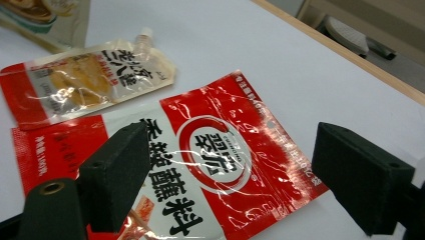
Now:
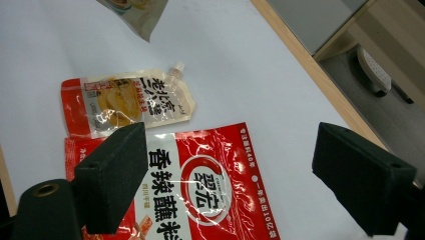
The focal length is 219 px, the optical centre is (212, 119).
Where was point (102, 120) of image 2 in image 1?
[61, 100]
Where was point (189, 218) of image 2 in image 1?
[204, 190]
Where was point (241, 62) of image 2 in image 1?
[215, 24]
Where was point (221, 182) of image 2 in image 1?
[231, 139]
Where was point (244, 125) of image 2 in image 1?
[238, 73]
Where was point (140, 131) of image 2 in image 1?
on the gripper
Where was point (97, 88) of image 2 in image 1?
[48, 66]
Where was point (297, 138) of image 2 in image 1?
[302, 81]
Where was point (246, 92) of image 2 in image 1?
[230, 49]
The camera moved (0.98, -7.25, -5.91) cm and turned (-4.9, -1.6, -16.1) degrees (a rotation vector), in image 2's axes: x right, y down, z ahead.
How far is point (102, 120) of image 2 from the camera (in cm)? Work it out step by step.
Same point in image 1: (61, 100)
Lens distortion: small
Without the rotation = (61, 100) rotated by (4.9, 1.6, 16.1) degrees = (81, 41)
Disparity in y = 41 - 120 = -79 px
Pixels from centre = 41 - 119 = -78 px
Depth = (focal length * move down - pixels from centre * move ahead) / disparity = (219 * (-7.25) - (-78) * (-5.91)) / (-79) = (-1587.75 - 460.98) / (-79) = -2048.73 / (-79) = 25.9 cm
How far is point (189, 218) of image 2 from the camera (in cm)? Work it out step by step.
Same point in image 1: (204, 190)
Lens distortion: small
Without the rotation = (204, 190) rotated by (4.9, 1.6, 16.1) degrees = (194, 166)
Disparity in y = 166 - 218 = -52 px
Pixels from centre = 166 - 119 = 47 px
Depth = (focal length * move down - pixels from centre * move ahead) / disparity = (219 * (-7.25) - 47 * (-5.91)) / (-52) = (-1587.75 - (-277.77)) / (-52) = -1309.98 / (-52) = 25.2 cm
